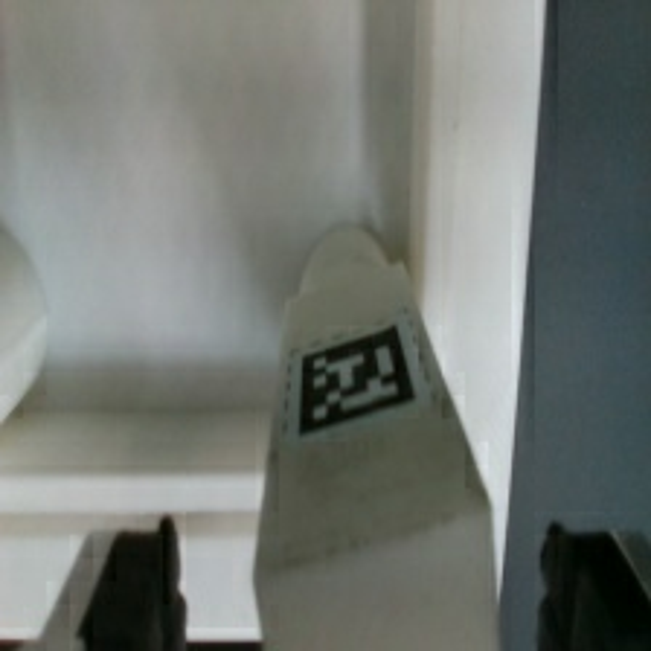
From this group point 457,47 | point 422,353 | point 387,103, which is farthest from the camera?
point 387,103

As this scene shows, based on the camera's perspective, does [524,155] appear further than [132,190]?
No

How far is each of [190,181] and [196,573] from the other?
0.07 meters

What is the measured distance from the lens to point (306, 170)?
0.14 meters

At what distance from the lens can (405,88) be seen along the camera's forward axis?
0.453ft

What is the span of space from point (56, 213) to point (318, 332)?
9.5 centimetres

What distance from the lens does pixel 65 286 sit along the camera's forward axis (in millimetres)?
146

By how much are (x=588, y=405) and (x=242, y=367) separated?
4.64 inches

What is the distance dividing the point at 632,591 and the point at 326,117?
0.10 metres

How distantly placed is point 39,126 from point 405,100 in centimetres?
11.0

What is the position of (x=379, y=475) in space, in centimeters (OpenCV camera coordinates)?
(0.7, 1.3, 6.7)

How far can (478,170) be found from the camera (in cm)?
11.6

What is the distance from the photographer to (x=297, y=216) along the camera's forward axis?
0.474ft

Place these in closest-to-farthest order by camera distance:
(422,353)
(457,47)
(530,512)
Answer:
(422,353)
(457,47)
(530,512)

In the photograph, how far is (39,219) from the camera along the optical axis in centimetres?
14.3

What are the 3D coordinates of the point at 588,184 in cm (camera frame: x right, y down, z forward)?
(8.1, -2.4, 14.5)

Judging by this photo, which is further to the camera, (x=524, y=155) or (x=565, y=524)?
(x=565, y=524)

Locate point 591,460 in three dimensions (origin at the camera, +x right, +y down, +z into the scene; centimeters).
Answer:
(9.1, 2.8, 16.1)

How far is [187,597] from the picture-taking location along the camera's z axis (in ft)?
0.44

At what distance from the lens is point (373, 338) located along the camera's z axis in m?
0.09

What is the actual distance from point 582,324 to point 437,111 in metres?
0.07

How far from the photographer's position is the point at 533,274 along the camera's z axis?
15.0cm
